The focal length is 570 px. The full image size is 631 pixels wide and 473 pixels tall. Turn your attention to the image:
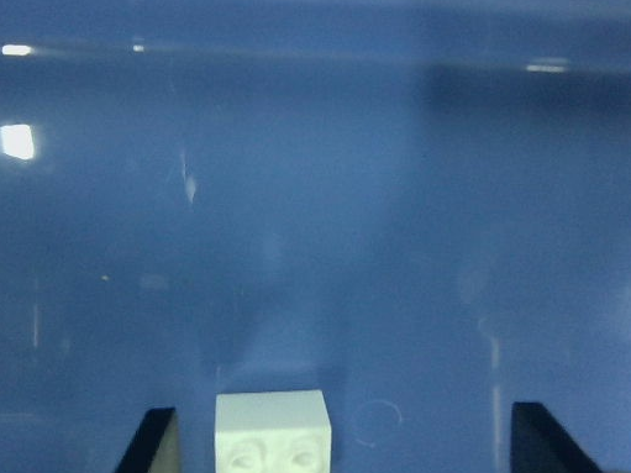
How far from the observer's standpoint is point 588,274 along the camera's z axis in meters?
0.17

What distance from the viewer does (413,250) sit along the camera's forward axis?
6.26 inches

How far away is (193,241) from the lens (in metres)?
0.15

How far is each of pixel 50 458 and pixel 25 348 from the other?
0.116 ft

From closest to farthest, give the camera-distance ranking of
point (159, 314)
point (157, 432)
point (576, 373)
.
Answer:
point (157, 432) → point (159, 314) → point (576, 373)

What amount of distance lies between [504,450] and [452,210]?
0.267 feet

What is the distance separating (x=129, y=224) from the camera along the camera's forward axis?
147 millimetres

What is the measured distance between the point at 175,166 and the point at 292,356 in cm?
6.3

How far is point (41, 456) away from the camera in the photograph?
0.16 metres

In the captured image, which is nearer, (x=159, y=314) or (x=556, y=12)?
(x=556, y=12)

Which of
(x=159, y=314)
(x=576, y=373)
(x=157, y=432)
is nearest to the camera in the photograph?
(x=157, y=432)

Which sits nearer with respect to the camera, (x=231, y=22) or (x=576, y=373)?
(x=231, y=22)

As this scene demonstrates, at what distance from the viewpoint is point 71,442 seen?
16.4 centimetres

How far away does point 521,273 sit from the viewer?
16.6 centimetres

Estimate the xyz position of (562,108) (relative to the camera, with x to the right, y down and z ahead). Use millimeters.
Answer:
(65, -34, 152)

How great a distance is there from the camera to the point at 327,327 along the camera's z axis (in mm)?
163

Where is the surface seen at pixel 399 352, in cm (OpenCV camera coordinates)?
(2.4, 3.4, 16.8)

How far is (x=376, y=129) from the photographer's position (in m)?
0.15

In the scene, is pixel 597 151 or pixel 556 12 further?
pixel 597 151

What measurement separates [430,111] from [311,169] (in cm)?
3.4

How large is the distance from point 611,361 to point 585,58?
0.300ft

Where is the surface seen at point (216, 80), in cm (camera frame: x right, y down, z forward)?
(-2.4, -3.8, 13.8)

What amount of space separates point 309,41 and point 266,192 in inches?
1.54
